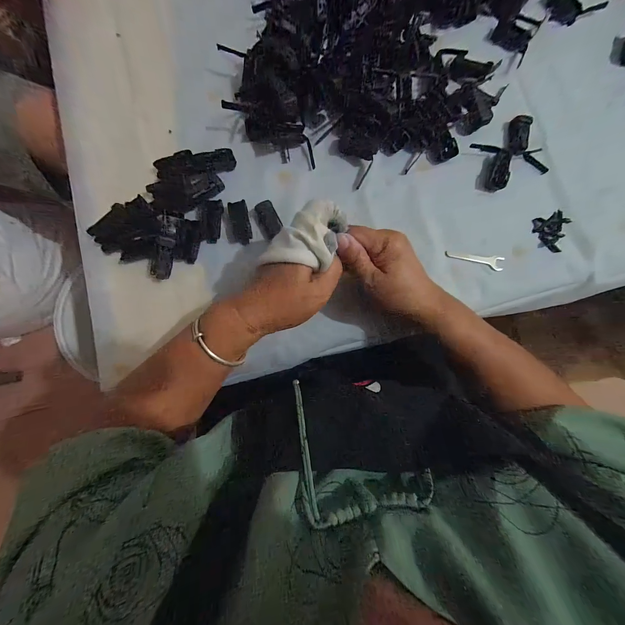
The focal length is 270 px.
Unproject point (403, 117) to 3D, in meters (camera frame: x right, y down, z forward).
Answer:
(0.108, -0.232, 0.321)

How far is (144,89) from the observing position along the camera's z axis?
334 mm

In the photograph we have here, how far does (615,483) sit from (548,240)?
0.815 ft

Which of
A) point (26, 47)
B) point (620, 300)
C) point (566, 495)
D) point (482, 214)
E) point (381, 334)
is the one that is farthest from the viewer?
point (26, 47)

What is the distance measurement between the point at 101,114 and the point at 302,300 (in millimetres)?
354

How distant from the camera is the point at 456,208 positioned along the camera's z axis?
32.3cm

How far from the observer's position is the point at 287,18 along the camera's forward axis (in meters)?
0.286

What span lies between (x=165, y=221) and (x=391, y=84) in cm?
31.0

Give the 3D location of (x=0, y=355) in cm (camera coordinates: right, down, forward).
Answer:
(-93.8, 13.1, 81.0)

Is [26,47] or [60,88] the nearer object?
[60,88]

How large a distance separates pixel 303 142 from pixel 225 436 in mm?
334

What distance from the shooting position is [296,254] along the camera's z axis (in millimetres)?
213

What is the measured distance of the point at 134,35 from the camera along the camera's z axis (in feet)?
1.124

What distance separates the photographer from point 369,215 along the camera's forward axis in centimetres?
32.2

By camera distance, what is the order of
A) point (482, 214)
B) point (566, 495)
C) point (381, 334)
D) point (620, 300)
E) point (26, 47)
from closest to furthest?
point (566, 495), point (381, 334), point (482, 214), point (620, 300), point (26, 47)

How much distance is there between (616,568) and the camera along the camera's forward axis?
0.130 metres

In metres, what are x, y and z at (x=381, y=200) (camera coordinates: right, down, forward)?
(0.082, -0.134, 0.324)

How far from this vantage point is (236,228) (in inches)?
12.29

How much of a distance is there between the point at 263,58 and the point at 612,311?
56.1 cm

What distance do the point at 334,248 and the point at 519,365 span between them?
0.207 m

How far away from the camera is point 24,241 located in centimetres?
66.7
